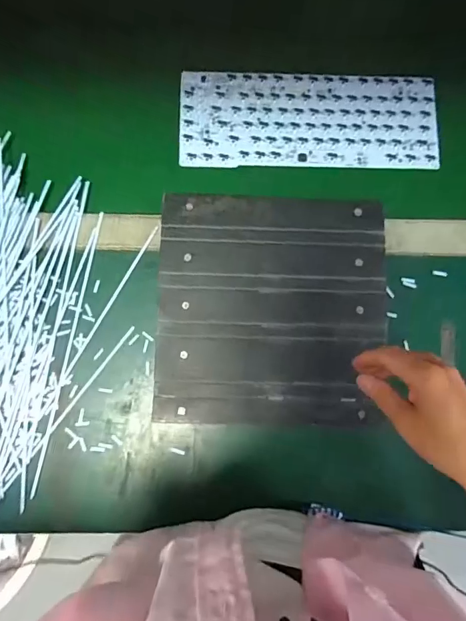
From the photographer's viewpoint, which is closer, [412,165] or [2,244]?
[2,244]

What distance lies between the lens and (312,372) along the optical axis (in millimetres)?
438

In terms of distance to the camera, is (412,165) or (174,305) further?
(412,165)

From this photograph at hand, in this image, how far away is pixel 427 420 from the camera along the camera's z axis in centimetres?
28.4

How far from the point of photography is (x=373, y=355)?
1.075 ft

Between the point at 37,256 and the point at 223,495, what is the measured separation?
33.4cm

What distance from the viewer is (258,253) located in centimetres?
46.3

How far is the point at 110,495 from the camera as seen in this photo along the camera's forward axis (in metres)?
0.430

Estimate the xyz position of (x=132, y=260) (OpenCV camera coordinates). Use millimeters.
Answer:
(-112, -56, 466)

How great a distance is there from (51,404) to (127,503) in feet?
0.426

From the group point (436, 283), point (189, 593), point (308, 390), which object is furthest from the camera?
point (436, 283)

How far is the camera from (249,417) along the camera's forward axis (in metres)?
0.439

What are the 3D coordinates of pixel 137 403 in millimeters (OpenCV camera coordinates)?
(-102, 100, 448)

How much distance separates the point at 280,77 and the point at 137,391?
414 mm

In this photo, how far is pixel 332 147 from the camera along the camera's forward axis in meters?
0.503

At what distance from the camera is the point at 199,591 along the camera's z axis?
0.214 metres

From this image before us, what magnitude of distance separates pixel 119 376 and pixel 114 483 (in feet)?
0.362

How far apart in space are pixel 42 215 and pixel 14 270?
7.0cm

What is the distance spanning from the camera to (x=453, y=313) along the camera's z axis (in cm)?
47.5

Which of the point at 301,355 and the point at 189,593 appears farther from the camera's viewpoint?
the point at 301,355

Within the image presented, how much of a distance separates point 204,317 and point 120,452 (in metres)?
0.168

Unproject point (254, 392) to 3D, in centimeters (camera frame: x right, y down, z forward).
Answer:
(2.3, 8.6, 44.0)

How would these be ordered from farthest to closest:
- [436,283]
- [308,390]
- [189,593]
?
[436,283]
[308,390]
[189,593]
